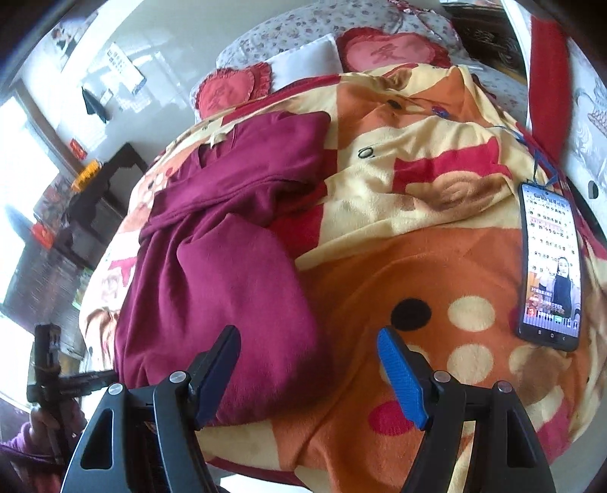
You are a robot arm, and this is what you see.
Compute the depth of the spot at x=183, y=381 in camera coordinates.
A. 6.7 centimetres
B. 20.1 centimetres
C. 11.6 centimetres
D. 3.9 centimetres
A. 6.7 centimetres
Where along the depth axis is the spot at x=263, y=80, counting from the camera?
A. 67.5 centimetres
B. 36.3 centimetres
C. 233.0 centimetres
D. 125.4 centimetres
A. 67.5 centimetres
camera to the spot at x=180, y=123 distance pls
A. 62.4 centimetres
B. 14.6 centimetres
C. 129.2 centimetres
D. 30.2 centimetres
C. 129.2 centimetres
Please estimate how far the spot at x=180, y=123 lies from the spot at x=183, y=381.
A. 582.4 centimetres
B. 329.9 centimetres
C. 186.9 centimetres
C. 186.9 centimetres
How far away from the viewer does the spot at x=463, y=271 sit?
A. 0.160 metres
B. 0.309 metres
A. 0.160 metres
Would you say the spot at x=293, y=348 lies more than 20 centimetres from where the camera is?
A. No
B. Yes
A. No
